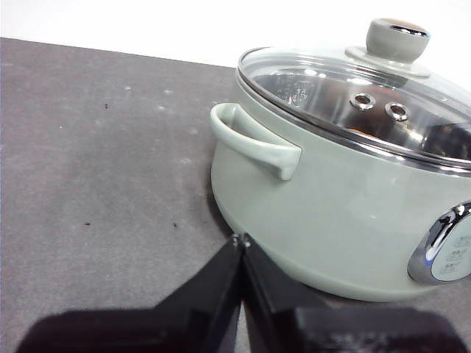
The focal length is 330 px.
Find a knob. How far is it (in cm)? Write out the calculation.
Pixel: (393, 40)
Edge pixels: (367, 33), (424, 47)
Size in pixels = sqrt((424 - 367)^2 + (47 - 33)^2) = 59 px
True size ≈ 4.3 cm
Depth = focal length * true size / size in pixels = 330 * 4.3 / 59 = 24.1 cm
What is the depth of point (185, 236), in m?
0.30
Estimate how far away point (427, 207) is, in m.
0.22
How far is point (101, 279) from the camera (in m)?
0.25
